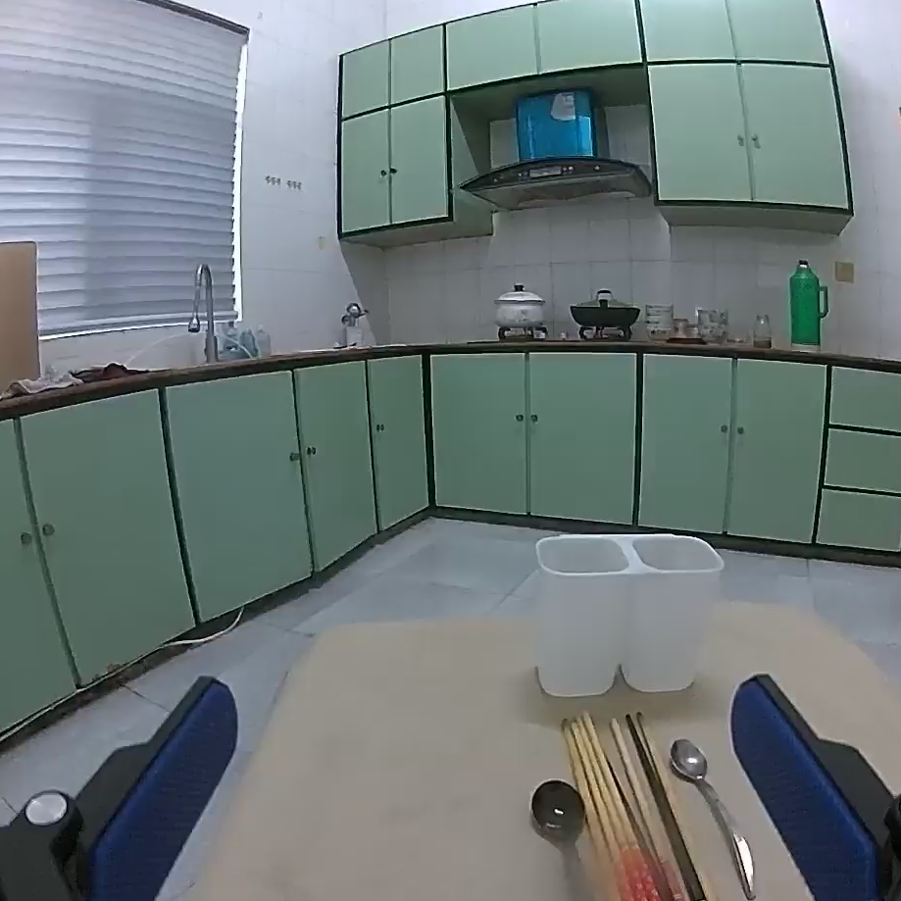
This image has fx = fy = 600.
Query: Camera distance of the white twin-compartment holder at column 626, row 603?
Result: About 45.9 centimeters.
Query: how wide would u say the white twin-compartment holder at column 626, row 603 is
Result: About 14.1 centimeters.
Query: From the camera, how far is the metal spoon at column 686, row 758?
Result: About 40.1 centimeters.
